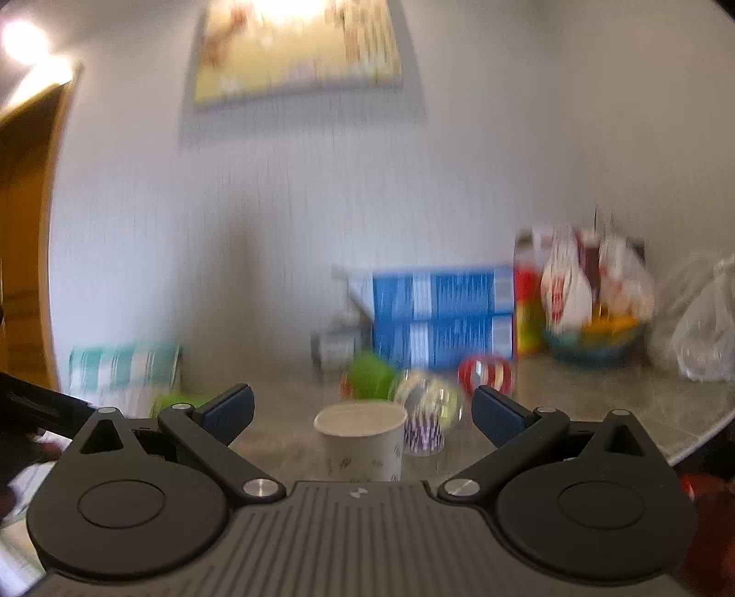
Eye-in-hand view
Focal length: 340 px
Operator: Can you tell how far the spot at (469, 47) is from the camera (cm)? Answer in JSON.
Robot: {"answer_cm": 93.5}
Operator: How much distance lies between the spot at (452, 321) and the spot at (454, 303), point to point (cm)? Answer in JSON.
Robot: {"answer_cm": 3.8}
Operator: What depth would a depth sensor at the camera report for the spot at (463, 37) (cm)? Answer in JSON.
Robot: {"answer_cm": 93.4}
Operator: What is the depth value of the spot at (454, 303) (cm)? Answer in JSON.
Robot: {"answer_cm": 69.9}
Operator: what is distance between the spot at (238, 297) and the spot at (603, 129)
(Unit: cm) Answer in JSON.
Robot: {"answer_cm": 130.2}
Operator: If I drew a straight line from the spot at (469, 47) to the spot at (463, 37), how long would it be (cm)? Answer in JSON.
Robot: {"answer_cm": 5.9}
